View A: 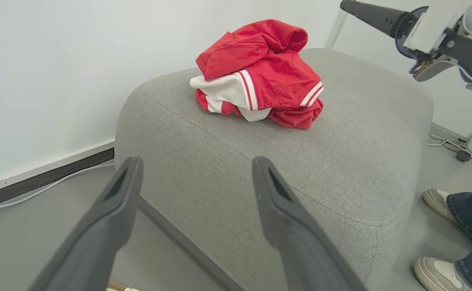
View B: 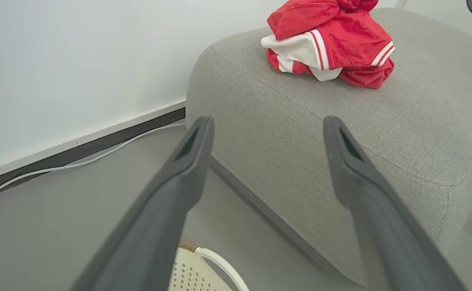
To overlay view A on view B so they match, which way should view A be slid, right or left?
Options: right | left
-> right
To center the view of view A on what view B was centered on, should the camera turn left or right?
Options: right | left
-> left
